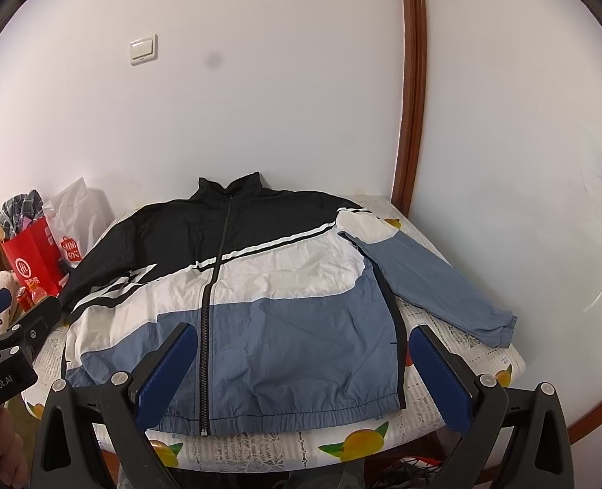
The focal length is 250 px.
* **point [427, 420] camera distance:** 22.8 cm
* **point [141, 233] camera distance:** 55.4 cm
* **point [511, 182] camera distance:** 38.2 cm
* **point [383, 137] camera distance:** 73.1 cm
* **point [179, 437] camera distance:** 20.6 cm
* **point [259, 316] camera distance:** 34.5 cm
